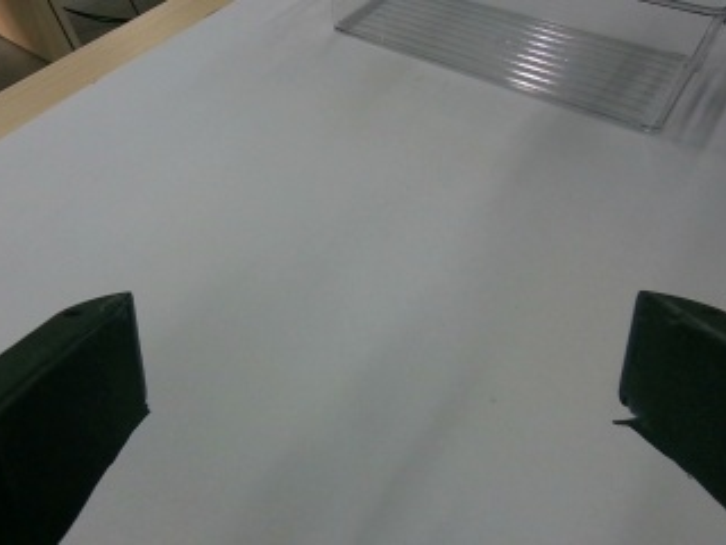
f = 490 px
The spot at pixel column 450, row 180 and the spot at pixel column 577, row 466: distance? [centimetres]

16.6 centimetres

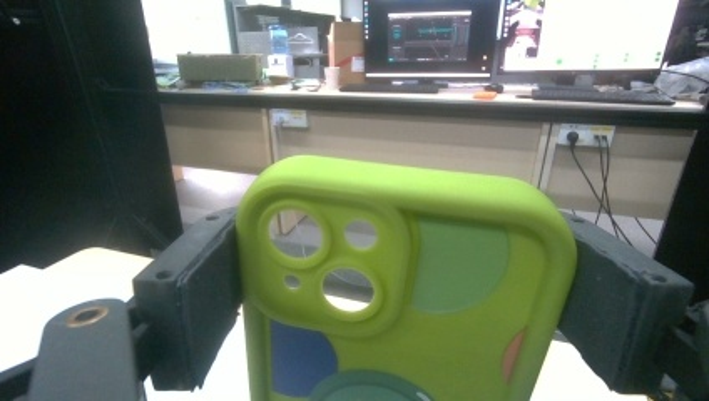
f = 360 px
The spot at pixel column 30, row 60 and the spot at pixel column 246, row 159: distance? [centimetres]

86.1 centimetres

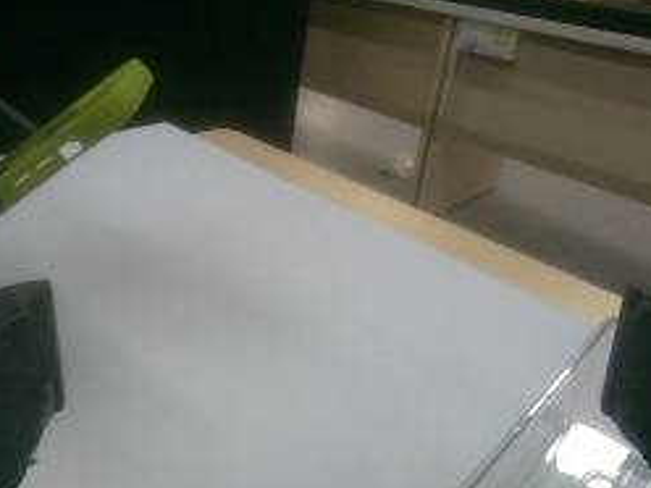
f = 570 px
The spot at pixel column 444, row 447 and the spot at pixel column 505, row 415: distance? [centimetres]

4.9 centimetres

